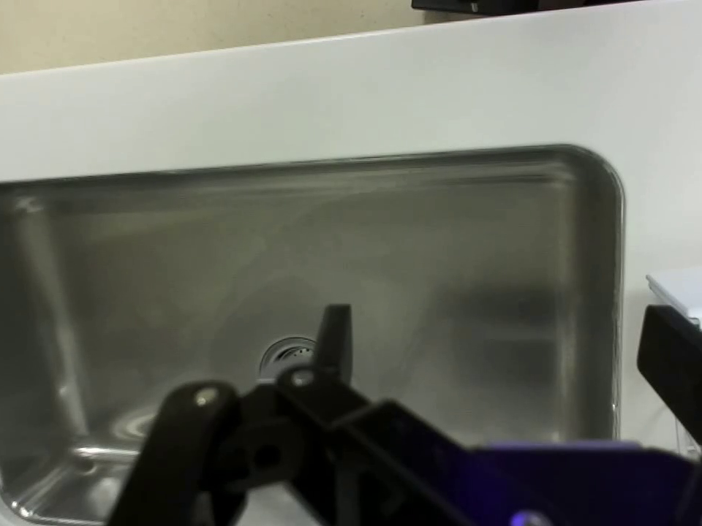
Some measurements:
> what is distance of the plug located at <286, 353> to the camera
approx. 70.9cm
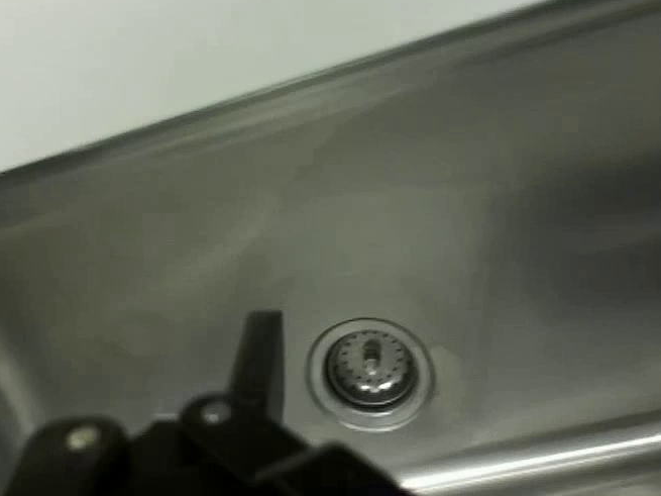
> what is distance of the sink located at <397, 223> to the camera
approx. 61.7cm
